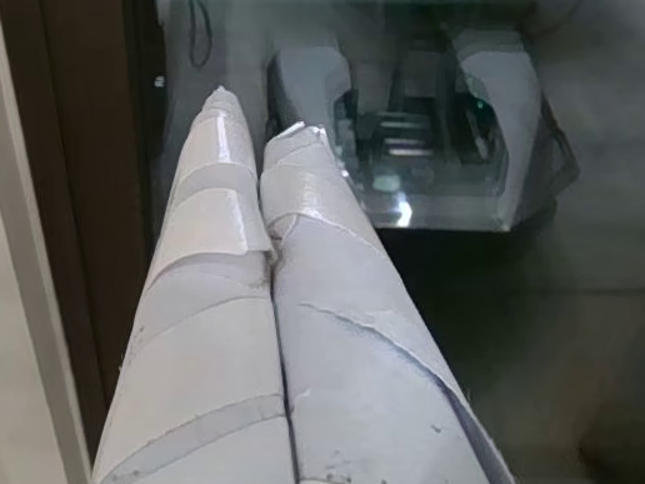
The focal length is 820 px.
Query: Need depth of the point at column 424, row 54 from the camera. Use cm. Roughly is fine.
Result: 76 cm
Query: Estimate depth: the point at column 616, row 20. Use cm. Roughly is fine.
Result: 76 cm
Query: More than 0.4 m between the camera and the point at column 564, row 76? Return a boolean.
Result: true
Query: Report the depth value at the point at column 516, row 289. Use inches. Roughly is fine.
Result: 39 in
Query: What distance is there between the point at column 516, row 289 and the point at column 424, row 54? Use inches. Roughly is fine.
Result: 14 in
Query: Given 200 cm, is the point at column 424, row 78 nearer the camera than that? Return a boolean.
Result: true
